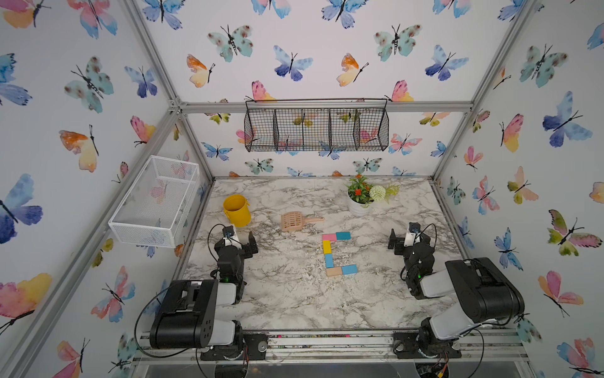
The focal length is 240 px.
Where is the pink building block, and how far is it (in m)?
(331, 237), 1.006 m
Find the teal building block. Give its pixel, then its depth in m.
(340, 235), 1.010 m
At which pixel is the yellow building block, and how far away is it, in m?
(327, 248), 0.972 m
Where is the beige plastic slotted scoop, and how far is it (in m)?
(291, 221), 1.050 m
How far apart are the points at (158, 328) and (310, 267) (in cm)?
56.9
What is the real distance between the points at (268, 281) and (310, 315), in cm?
19.8
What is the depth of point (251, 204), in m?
1.139
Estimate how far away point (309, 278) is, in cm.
90.0
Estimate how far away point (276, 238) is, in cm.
100.8
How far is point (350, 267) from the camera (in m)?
0.925
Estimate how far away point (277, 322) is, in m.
0.809
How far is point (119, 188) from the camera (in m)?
0.659
